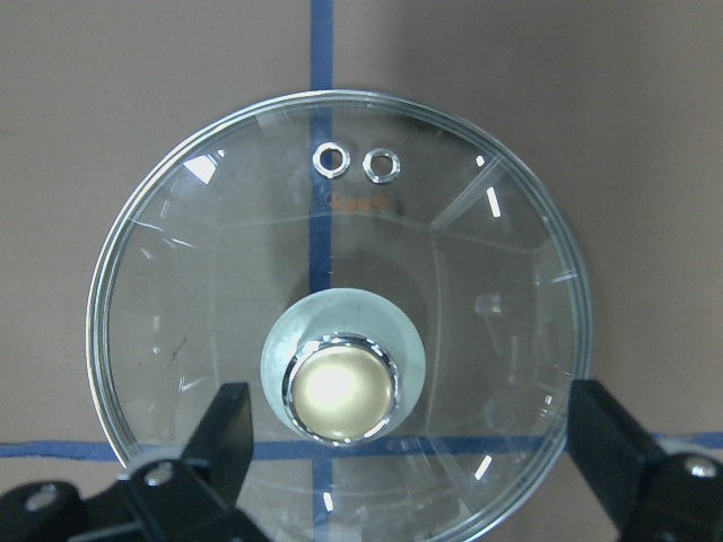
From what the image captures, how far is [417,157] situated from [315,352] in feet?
0.352

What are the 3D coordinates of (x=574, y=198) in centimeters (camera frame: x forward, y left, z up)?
(25.2, -9.7, 3.4)

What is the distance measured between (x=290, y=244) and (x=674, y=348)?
19.9 centimetres

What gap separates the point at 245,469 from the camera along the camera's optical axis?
0.120 meters

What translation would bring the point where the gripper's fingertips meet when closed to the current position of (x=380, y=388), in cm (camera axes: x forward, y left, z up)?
(3.0, 0.8, -0.4)

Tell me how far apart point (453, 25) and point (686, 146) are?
0.408 ft

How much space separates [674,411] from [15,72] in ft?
1.163

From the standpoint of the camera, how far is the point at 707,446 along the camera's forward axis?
277mm

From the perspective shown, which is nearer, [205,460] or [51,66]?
[205,460]

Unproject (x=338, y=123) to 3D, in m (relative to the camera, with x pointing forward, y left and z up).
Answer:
(0.240, 0.015, 0.066)

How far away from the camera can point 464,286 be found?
0.256 metres

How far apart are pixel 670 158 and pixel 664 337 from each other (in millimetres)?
88

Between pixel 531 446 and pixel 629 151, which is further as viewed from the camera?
pixel 531 446

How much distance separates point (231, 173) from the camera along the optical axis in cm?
24.1

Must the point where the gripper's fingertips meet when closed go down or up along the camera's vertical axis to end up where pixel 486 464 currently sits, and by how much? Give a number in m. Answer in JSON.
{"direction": "down", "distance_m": 0.062}

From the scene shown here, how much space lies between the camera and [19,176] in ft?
0.779

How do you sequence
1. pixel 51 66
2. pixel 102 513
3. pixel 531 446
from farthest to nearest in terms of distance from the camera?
pixel 531 446 > pixel 51 66 > pixel 102 513

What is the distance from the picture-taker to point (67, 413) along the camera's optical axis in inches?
10.08

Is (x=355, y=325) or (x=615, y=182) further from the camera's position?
(x=615, y=182)

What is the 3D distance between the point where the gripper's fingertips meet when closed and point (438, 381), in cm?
10.8

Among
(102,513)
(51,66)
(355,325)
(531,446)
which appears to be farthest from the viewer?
(531,446)

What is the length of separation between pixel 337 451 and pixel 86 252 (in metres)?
0.154

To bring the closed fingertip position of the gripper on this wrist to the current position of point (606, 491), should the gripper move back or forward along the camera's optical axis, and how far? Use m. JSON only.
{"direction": "back", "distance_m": 0.043}

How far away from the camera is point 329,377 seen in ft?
0.618

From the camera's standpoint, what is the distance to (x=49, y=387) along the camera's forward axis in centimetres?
25.4

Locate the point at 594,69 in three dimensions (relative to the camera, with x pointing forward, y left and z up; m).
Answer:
(0.242, -0.103, 0.092)

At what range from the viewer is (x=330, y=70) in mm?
236
